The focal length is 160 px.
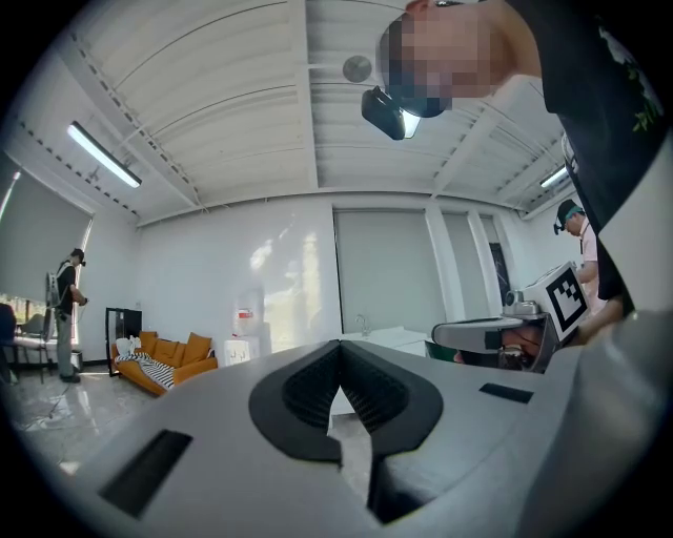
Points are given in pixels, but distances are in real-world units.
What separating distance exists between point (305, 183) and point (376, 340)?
87.34 inches

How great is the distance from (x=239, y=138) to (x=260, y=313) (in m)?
2.038

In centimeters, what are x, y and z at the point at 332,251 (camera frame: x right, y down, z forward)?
(-5.4, -17.4, 203.7)

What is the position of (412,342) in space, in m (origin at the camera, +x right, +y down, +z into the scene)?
(0.722, 0.737, 1.344)

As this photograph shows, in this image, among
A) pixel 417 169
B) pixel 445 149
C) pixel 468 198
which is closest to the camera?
pixel 445 149

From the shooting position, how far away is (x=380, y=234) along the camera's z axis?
7.480 feet

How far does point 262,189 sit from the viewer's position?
6.626 ft

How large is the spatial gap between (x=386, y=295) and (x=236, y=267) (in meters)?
2.045

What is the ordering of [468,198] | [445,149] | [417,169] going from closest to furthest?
1. [445,149]
2. [417,169]
3. [468,198]

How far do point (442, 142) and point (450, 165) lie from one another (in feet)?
1.359

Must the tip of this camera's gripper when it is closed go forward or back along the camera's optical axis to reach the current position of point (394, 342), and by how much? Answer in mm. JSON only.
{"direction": "forward", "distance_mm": 1307}

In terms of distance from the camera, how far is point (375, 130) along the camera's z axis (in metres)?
1.402

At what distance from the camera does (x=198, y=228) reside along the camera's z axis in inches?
79.82

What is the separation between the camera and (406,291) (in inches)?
81.74

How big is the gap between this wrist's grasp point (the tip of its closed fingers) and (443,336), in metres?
0.117

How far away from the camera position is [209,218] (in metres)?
2.081

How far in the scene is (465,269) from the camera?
2242 mm

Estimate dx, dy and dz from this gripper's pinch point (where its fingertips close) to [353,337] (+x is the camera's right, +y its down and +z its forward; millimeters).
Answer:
(188, 795, 1630)

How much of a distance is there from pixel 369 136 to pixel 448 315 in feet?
8.551

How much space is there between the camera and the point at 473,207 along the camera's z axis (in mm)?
2390

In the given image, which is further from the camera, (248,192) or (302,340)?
(248,192)

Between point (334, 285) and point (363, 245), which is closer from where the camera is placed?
point (334, 285)

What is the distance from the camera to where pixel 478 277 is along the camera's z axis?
2.217m

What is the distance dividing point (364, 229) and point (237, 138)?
78.18 inches

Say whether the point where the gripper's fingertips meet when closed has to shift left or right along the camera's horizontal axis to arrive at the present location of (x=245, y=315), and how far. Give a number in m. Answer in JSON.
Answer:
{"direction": "left", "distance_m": 1.002}

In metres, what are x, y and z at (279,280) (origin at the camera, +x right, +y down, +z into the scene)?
(-0.720, 0.187, 1.904)

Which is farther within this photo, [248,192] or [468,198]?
[468,198]
